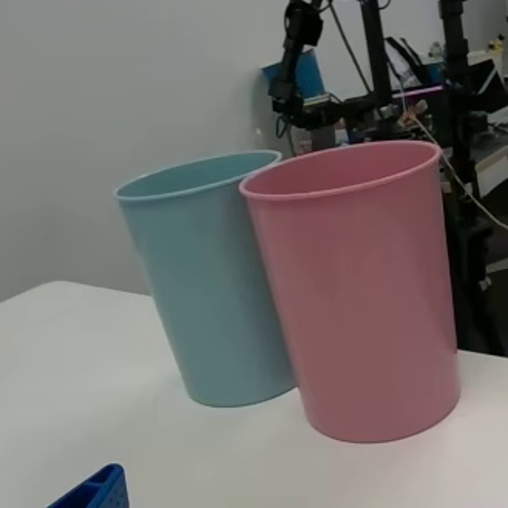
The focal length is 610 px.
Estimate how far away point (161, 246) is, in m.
0.538
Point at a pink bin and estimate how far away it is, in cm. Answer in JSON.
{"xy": [357, 266], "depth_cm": 44.2}
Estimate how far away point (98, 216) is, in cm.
172.0
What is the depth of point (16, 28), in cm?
148.9
